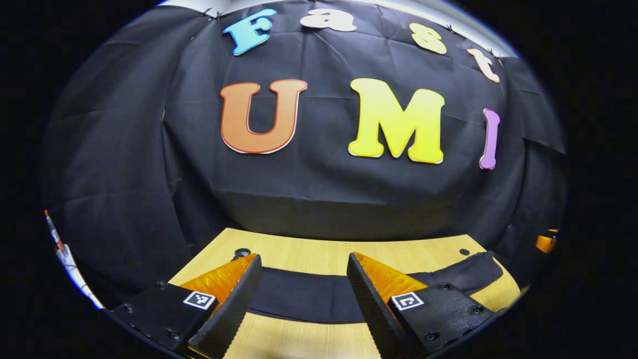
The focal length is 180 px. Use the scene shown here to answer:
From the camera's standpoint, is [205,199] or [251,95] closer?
[251,95]

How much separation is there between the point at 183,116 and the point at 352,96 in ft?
2.018

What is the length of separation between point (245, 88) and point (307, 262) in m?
0.676

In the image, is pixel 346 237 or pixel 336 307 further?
pixel 346 237

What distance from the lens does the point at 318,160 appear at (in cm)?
53.8

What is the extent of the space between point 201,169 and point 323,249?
0.540 meters

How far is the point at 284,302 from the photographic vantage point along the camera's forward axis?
288 millimetres

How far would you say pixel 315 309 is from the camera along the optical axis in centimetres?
27.7

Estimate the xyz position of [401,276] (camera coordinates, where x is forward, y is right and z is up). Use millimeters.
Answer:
(93, 55, -71)

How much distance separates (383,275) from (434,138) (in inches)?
22.71

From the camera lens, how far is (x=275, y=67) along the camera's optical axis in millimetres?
496

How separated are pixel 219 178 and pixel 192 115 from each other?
0.988 ft

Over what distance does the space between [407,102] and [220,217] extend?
0.833 m

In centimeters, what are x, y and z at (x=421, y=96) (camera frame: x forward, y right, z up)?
(47.3, 35.0, 32.2)

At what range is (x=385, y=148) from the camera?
52.1 centimetres

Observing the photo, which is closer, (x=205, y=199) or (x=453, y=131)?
(x=453, y=131)

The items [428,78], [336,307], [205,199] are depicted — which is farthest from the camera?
[205,199]

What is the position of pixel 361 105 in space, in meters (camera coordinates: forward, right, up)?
(0.500, 0.132, 0.262)

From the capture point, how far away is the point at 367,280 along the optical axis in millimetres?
94

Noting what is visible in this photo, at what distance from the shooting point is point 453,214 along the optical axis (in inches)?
20.84

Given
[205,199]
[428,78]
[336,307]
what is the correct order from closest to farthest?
1. [336,307]
2. [428,78]
3. [205,199]

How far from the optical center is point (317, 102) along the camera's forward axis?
515mm

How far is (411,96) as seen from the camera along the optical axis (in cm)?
47.8
